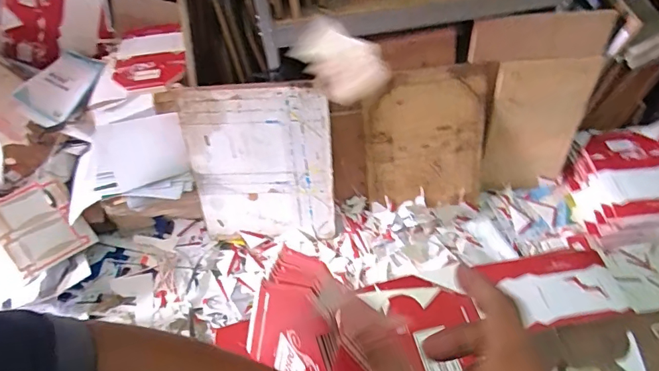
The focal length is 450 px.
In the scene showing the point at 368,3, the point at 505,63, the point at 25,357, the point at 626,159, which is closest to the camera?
the point at 25,357

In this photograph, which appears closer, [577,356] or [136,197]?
[577,356]

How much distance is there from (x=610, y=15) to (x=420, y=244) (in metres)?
0.933

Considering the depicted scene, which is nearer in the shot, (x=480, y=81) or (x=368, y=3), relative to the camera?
(x=368, y=3)

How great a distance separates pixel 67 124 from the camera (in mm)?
1735

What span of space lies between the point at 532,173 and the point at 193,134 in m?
1.264

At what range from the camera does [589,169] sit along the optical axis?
1.650m

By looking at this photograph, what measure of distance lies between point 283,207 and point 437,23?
79.5cm

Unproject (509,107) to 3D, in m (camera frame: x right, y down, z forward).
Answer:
(0.616, -0.266, 1.522)

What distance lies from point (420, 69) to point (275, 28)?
471mm

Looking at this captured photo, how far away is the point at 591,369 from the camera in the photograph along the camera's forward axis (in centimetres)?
67.0

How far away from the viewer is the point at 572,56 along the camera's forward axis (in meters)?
1.387

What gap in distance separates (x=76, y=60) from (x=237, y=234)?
1.048 m

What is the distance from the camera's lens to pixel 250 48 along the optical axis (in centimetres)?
143.8

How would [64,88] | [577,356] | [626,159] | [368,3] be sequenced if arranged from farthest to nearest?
[64,88] > [626,159] > [368,3] > [577,356]

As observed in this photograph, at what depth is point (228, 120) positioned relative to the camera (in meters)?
1.446

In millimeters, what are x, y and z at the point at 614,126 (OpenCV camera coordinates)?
(1109, -231, 1733)

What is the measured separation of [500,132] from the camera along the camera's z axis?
1.587m

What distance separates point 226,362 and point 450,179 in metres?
1.389

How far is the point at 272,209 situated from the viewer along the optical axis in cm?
161.1

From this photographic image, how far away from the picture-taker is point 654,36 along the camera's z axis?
1.385 m

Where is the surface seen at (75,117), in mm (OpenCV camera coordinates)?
(-978, -262, 1716)

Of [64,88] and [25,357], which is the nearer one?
[25,357]
